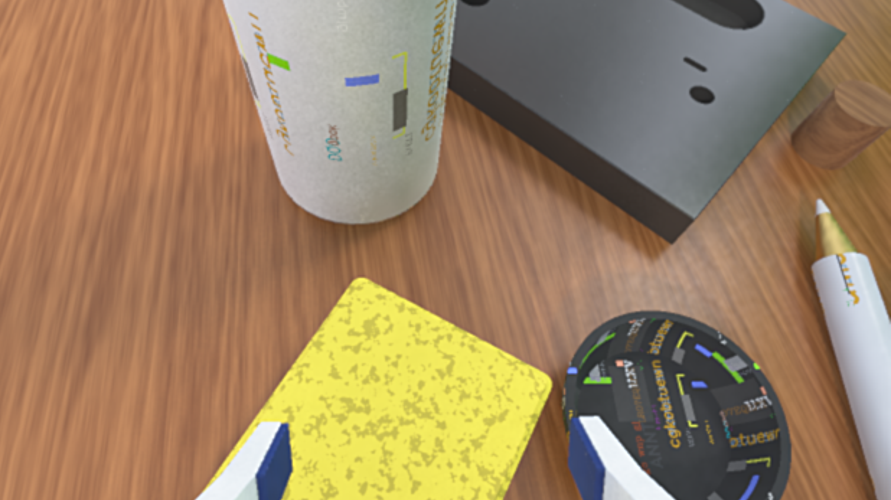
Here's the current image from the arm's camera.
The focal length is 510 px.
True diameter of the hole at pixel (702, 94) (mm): 11
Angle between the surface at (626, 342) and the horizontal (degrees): 62
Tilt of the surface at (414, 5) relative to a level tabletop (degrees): 90
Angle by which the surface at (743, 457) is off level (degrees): 61
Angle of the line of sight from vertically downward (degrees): 31
